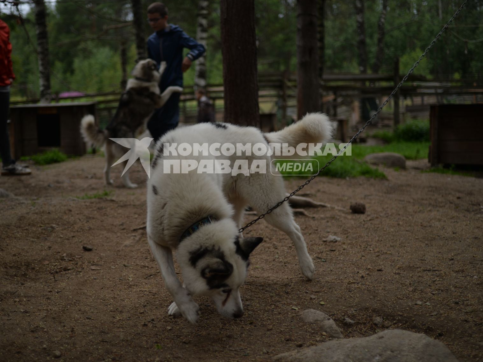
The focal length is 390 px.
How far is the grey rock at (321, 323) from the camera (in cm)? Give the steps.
Edge pixels: (300, 312), (343, 336)
True span: about 31.0 cm
Span in pixels = sqrt((343 - 300)^2 + (336 - 312)^2) = 49 px
Depth = focal length * true span / span in pixels = 390 * 31.0 / 49 = 246.7 cm
